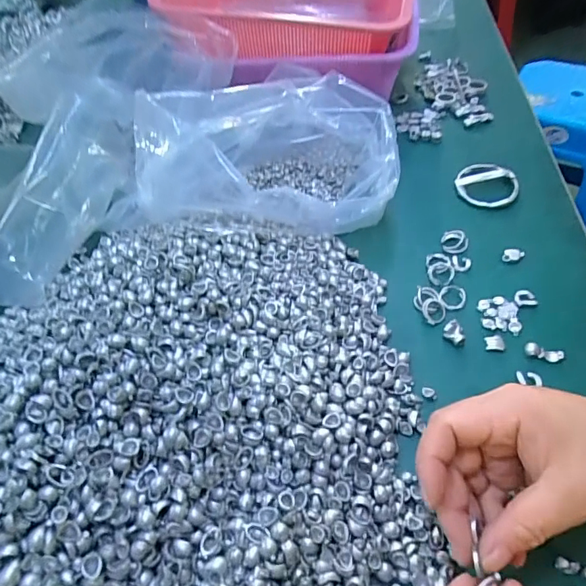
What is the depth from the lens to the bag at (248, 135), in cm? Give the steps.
Edge pixels: (134, 161), (398, 150)
True span across the view ≈ 25.7 cm
Apparent span = √((398 − 134)² + (161 − 150)²) = 264 px
Focal length ≈ 450 px
Depth = focal length × true span / apparent span = 450 × 25.7 / 264 = 43.8 cm
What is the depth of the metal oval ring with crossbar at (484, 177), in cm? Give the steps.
Edge pixels: (454, 186), (519, 186)
True span across the view ≈ 6.6 cm
Apparent span = 519 − 454 = 65 px
Depth = focal length × true span / apparent span = 450 × 6.6 / 65 = 45.7 cm
